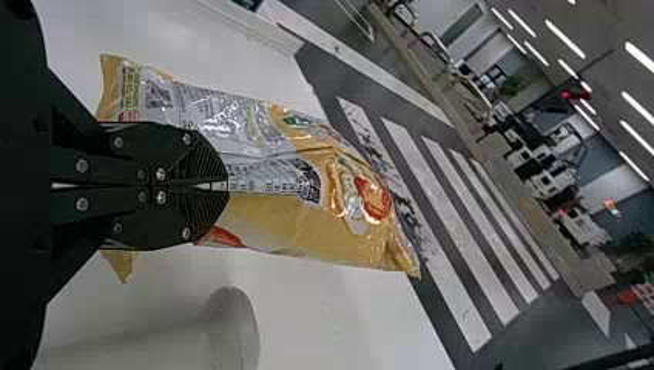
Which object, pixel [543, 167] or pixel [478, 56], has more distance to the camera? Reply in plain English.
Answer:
The more distant is pixel [478, 56].
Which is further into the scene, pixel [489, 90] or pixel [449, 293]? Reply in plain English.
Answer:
The more distant is pixel [489, 90].
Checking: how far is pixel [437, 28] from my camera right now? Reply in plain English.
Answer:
Roughly 11.62 m from the viewpoint.
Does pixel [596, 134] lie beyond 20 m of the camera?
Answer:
No.
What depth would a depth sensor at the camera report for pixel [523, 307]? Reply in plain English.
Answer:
The depth is 3.18 m.
